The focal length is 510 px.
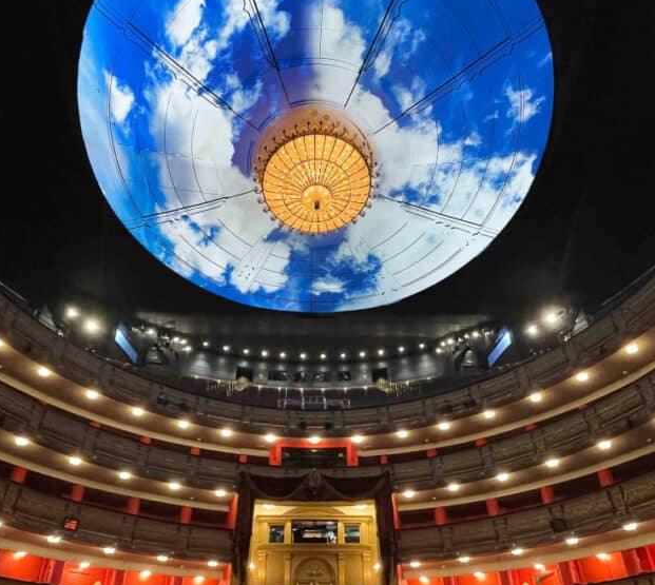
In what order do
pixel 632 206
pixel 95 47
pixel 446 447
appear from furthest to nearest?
pixel 446 447, pixel 632 206, pixel 95 47

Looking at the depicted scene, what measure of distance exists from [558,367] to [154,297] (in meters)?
18.8

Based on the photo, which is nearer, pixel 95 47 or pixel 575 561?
pixel 95 47

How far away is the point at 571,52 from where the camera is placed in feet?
50.1

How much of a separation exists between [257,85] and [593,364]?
1645 centimetres

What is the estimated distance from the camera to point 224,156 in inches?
774

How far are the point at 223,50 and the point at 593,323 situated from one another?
57.4ft

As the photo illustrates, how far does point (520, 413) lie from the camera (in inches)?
910

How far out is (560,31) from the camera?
49.4 ft

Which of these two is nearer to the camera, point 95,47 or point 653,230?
point 95,47

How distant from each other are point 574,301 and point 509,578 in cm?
1259

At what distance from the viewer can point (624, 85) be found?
15.8 m

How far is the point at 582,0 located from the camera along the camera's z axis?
14.0m

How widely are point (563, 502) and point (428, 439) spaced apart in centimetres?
697

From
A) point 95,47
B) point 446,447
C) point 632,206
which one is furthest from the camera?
point 446,447

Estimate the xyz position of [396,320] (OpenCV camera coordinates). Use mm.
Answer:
(3556, 1479, 26429)

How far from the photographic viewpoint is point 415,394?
1101 inches

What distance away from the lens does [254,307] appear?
81.6 ft

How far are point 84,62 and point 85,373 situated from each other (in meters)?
12.2

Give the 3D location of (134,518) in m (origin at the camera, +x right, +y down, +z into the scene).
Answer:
(-7.53, 8.79, 19.66)

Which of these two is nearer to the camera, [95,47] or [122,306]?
[95,47]

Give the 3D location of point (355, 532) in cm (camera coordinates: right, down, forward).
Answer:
(117, 998, 2115)

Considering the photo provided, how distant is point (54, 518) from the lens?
57.6ft
